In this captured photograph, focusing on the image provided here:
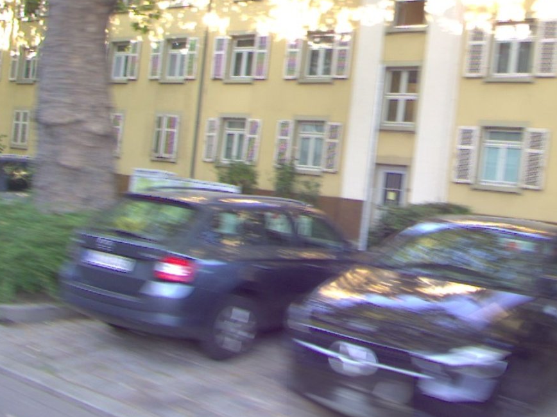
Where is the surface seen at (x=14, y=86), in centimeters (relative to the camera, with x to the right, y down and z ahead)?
(-1236, -561, 3262)

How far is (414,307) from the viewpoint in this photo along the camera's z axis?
4.32 metres

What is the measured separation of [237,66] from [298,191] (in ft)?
18.7

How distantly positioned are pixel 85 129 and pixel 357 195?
11.8 m

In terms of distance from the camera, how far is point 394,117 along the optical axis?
2101 cm

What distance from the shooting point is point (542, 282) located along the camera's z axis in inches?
187

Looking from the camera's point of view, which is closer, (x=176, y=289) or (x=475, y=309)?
(x=475, y=309)

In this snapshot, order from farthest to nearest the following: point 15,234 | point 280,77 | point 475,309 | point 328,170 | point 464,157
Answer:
point 280,77
point 328,170
point 464,157
point 15,234
point 475,309

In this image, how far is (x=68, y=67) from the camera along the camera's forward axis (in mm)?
8962

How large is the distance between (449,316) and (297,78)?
711 inches

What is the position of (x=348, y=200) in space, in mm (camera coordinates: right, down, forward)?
(2237, -261, 19805)

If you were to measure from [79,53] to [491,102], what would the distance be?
11768 millimetres

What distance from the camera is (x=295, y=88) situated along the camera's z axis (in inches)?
853

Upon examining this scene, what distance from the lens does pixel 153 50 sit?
1033 inches

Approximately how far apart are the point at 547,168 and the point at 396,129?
4714mm

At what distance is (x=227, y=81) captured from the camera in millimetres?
23628

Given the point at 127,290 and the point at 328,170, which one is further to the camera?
the point at 328,170

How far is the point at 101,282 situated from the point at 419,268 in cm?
272

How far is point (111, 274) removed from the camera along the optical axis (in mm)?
5645

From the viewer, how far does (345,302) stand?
4566mm

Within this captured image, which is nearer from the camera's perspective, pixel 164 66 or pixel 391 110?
pixel 391 110

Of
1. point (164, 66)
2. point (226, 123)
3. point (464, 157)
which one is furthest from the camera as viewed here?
point (164, 66)

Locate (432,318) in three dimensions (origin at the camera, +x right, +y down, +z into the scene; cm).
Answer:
(104, 72, 414)
